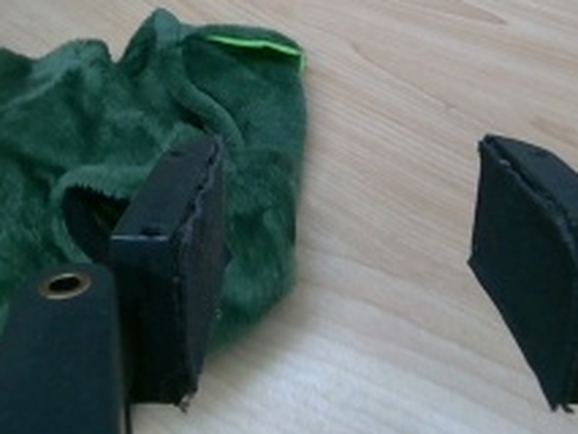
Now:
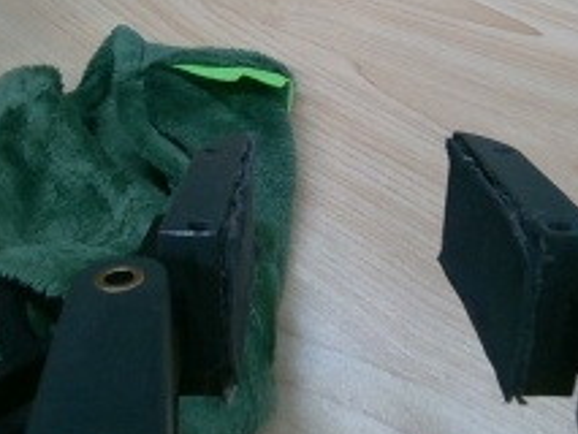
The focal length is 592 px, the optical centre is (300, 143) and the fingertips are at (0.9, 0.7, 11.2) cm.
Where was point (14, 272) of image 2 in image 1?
[88, 183]
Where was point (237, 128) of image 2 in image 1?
[259, 85]
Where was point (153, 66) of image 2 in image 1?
[189, 37]
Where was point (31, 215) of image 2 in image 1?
[92, 150]
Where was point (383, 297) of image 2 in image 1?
[378, 217]
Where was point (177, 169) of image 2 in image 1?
[213, 114]
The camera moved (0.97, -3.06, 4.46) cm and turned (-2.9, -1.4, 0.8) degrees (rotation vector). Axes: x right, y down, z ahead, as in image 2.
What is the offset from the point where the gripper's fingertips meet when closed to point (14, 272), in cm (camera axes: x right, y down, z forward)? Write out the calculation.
Same point in image 1: (88, 183)
Lens distortion: small
Corrected for the turn = (88, 183) rotated by (2.9, 1.4, -0.8) degrees = (105, 156)
Shift in y = 156 - 272 = -116 px
Pixels from centre = 156 - 143 = 13 px
Depth = (focal length * move down - pixels from centre * move ahead) / shift = (592 * (-3.06) - 13 * 4.46) / (-116) = (-1811.52 - 57.98) / (-116) = -1869.5 / (-116) = 16.1 cm
Right of the camera = (x - centre x) * depth / focal length = (14 - 300) * 16.1 / 592 = -7.8 cm
Down from the camera = (y - centre y) * depth / focal length = (272 - 143) * 16.1 / 592 = 3.5 cm
From the fingertips = (right, down, depth) - fingertips = (-7.8, 3.5, 16.1) - (0.9, 0.7, 11.2) = (-8.7, 2.8, 4.9) cm
Would the fingertips close on that exact spot? no
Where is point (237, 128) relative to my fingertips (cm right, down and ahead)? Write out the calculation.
Same point in image 1: (259, 85)
Lens distortion: small
Corrected for the turn = (259, 85) rotated by (2.9, 1.4, -0.8) degrees = (272, 55)
Shift in y = 55 - 128 = -73 px
Pixels from centre = 55 - 143 = -88 px
Depth = (focal length * move down - pixels from centre * move ahead) / shift = (592 * (-3.06) - (-88) * 4.46) / (-73) = (-1811.52 - (-392.48)) / (-73) = -1419.04 / (-73) = 19.4 cm
Right of the camera = (x - centre x) * depth / focal length = (237 - 300) * 19.4 / 592 = -2.1 cm
Down from the camera = (y - centre y) * depth / focal length = (128 - 143) * 19.4 / 592 = -0.5 cm
From the fingertips = (right, down, depth) - fingertips = (-2.1, -0.5, 19.4) - (0.9, 0.7, 11.2) = (-3.0, -1.2, 8.2) cm
Would the fingertips close on that exact spot? no
